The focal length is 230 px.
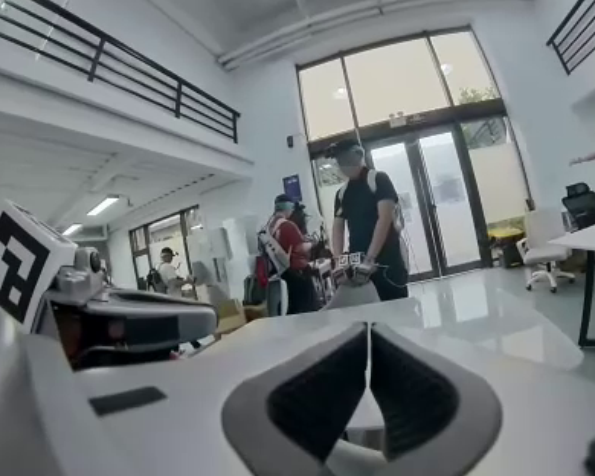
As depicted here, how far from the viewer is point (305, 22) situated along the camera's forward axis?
127.22 inches

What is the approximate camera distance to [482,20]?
7.218 ft

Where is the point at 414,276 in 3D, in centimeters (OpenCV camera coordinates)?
(190.6, 69.9, 350.3)

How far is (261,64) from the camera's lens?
4.21m

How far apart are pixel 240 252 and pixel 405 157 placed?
3.26 metres

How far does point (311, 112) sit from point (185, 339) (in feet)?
15.04

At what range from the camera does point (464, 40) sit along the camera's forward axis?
2665 mm

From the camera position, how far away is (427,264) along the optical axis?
3388 millimetres

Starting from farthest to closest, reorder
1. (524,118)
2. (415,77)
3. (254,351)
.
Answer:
(415,77)
(524,118)
(254,351)

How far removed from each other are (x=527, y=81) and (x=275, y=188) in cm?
490.5

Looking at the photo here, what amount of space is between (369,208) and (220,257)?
337.2 cm

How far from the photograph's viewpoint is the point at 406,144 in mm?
3378

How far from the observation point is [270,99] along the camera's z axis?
4.12 m

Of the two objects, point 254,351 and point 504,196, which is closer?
point 254,351

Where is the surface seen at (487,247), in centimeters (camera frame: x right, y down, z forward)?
(305.6, 24.8, 293.8)

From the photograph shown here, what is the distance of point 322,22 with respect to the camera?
3222mm

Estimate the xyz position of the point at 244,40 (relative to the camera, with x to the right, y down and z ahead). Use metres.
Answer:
(-1.387, -4.051, 4.001)

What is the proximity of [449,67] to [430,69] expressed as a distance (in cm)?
36.2

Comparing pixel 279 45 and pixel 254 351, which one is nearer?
pixel 254 351

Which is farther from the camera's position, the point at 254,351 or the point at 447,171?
the point at 447,171

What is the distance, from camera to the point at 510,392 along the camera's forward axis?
0.906ft

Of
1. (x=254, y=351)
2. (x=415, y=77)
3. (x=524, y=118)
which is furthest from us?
(x=415, y=77)

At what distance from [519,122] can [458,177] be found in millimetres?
1427
